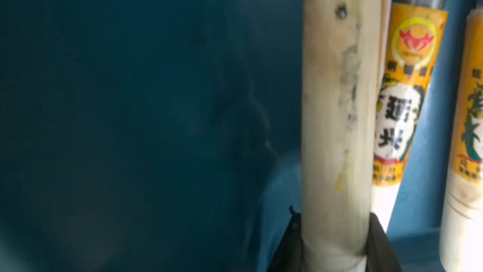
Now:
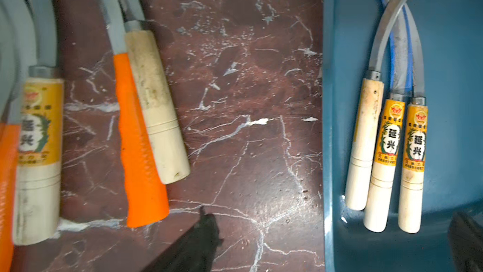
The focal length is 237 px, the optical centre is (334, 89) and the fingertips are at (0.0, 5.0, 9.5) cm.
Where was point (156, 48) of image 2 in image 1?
out of view
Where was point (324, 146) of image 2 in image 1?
out of view
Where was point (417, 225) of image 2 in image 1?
out of view
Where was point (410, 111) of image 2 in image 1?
[477, 36]
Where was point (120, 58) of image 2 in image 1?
out of view
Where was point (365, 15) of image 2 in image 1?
out of view
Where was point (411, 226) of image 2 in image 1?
out of view
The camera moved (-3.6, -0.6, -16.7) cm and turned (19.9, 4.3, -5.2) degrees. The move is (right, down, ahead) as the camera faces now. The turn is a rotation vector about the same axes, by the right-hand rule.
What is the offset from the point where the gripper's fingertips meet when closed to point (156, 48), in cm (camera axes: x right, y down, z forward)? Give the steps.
In image 1: out of view, so can't triangulate
Depth by eye ≈ 21.1 cm
Right of the camera ≈ -15.9 cm
Down from the camera ≈ -3.4 cm
From the fingertips = (right, down, depth) − fingertips = (-15.9, -3.4, 21.1) − (0.0, 5.0, 9.5) = (-15.9, -8.4, 11.6) cm
Between the fingers? no
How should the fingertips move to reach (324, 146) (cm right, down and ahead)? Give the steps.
In image 1: out of view, so can't triangulate
Depth by eye ≈ 18.4 cm
Right of the camera ≈ -0.7 cm
Down from the camera ≈ 4.2 cm
From the fingertips = (right, down, depth) − fingertips = (-0.7, 4.2, 18.4) − (0.0, 5.0, 9.5) = (-0.7, -0.8, 8.9) cm
Between the fingers? no
